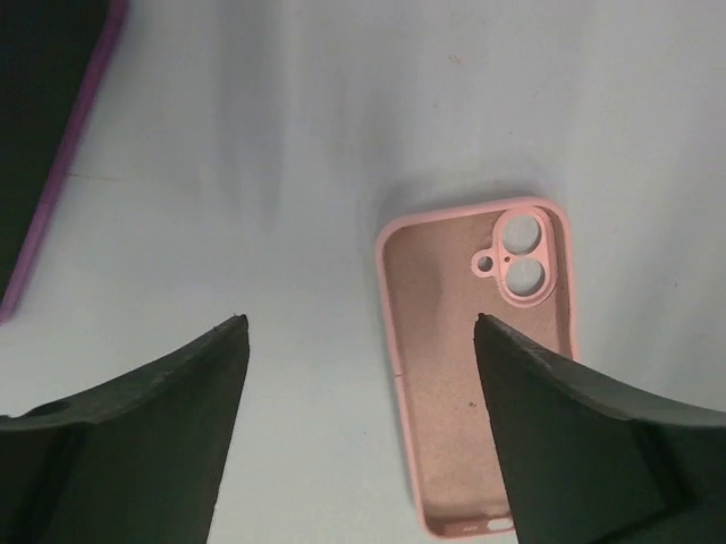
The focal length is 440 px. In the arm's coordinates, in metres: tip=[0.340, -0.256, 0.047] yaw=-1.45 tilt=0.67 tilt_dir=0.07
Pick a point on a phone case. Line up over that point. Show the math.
Phone case: pixel (437, 291)
Going straight down, the gripper lands at: (358, 299)
Offset right in the image: about 0.033 m
Offset up in the image: about 0.003 m
Image right, in the arm's axes = (cos(yaw), sin(yaw)) = (cos(-1.45), sin(-1.45)) = (0.121, -0.993)
Image up, in the arm's axes = (-sin(yaw), cos(yaw)) = (0.993, 0.121)
Move = offset right * image right + offset up * image up = 0.033 * (0.121, -0.993) + 0.003 * (0.993, 0.121) = (0.007, -0.032) m
New position = tip + move = (0.340, -0.256) + (0.007, -0.032) = (0.347, -0.288) m
Distance to move = sqrt(0.007^2 + (-0.032)^2) = 0.033 m
Lined up before the move (within 0.02 m)? 0.033 >= 0.02, so no
